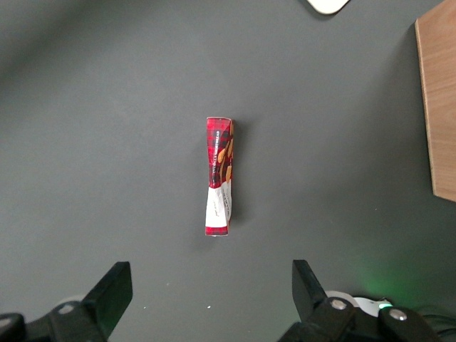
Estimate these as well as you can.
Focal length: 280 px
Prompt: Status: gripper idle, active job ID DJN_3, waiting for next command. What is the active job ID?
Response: DJN_3

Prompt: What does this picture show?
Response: It shows a narrow, brightly coloured packet on a grey surface, seen from above a black robot gripper.

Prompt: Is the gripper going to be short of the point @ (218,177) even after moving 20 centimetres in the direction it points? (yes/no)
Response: yes

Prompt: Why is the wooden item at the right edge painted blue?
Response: It isn't blue; it is a light brown wood colour.

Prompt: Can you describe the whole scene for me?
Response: A slim red and white packet lies on a plain grey surface. The dark fingers of a gripper reach in from the bottom edge, with a faint green glow near the right one. Part of a wooden item shows at the right, and a bit of something white is at the top.

